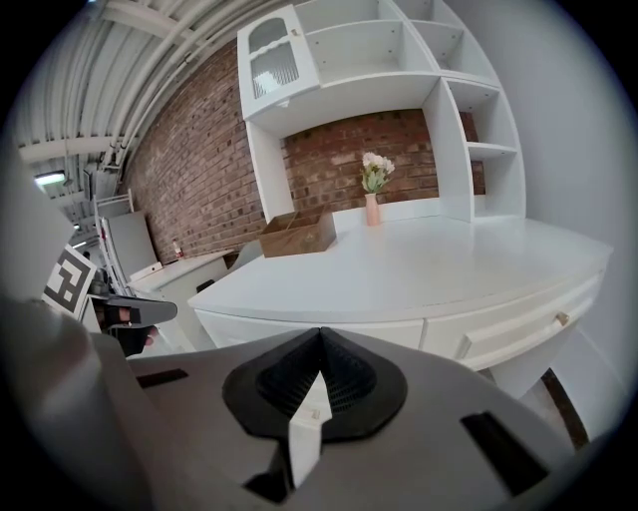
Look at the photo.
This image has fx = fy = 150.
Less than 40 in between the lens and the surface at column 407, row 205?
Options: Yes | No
Yes
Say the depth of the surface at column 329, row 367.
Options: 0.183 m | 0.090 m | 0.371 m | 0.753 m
0.090 m
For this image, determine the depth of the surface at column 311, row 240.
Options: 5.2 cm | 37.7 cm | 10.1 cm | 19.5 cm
37.7 cm
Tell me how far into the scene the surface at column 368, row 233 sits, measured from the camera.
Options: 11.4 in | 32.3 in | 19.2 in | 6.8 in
19.2 in
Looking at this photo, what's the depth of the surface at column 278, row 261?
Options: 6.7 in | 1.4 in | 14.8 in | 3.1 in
14.8 in
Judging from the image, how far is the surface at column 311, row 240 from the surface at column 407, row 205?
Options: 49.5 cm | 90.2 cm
49.5 cm
